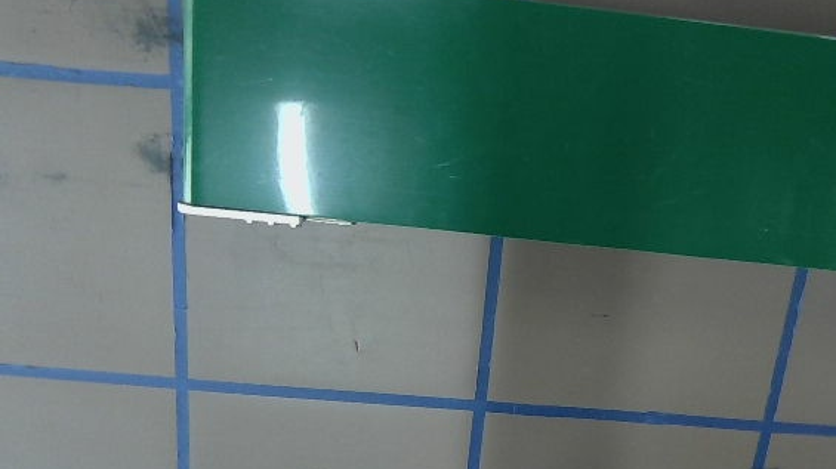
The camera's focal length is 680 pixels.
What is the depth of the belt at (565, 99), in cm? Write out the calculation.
Real span ~ 14.6 cm
Edges: (552, 241), (575, 8)
Span in the image = sqrt((575 - 552)**2 + (241 - 8)**2) = 234 px
Distance from the camera = focal length * real span / span in the image = 680 * 14.6 / 234 = 42.4 cm
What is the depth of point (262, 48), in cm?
41.9
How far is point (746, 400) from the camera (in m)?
0.563
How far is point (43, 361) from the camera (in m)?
0.543
